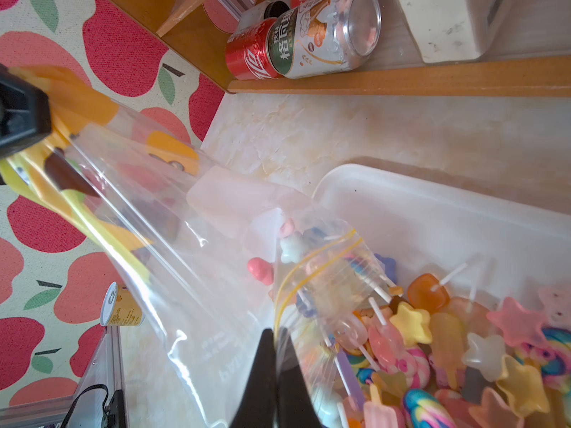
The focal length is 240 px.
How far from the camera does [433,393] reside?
0.141m

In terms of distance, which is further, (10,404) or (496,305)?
(10,404)

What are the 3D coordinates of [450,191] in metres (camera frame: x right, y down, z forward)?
(0.113, -0.015, 0.171)

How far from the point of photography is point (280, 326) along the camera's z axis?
0.302 ft

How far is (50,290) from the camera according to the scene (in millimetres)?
501

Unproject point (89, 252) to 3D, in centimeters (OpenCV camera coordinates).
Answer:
(-44.2, 8.0, 51.6)

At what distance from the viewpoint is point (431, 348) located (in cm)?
14.9

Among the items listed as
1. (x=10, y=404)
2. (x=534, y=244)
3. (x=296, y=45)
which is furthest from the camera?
(x=10, y=404)

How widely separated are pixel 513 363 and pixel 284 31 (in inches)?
11.74

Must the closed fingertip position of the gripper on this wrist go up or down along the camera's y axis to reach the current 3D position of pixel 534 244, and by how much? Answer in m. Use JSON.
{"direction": "up", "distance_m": 0.032}

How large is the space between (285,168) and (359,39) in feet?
0.477

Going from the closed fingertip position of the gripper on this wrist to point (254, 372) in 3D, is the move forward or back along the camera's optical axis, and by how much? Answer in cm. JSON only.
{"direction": "back", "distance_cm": 2.5}

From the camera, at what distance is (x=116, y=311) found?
0.428 m

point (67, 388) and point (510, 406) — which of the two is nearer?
point (510, 406)

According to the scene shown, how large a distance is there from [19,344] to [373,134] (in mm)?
801

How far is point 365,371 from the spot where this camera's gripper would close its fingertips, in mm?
86

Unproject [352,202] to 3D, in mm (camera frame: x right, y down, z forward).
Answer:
(61, -11, 224)

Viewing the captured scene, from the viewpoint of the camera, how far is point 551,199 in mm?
145

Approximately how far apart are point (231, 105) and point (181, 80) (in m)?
0.141

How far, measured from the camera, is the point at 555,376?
11.6cm

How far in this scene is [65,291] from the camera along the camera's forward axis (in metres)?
0.520

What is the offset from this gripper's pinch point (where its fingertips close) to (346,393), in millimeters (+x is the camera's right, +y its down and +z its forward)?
(43, 59, 62)

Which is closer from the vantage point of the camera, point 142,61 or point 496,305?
point 496,305

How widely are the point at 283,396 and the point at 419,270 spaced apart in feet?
0.475

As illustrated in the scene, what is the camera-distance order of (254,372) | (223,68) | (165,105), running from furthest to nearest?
(165,105) > (223,68) > (254,372)

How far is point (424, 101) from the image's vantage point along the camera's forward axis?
21.0 cm

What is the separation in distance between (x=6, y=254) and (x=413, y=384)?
67.7 cm
